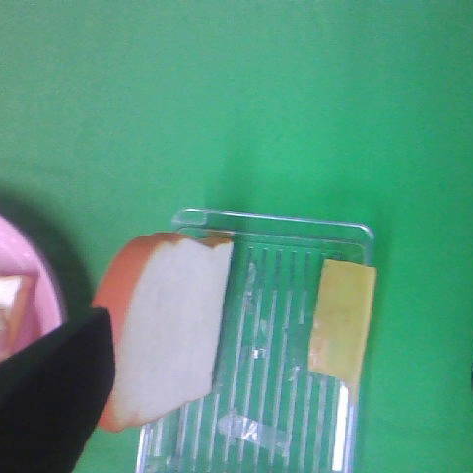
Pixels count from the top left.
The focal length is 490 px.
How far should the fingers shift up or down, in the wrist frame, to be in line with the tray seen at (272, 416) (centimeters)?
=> 18.9 centimeters down
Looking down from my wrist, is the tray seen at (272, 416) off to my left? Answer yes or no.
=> Yes
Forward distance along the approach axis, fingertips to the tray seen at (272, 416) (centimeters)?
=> 18.3 centimeters
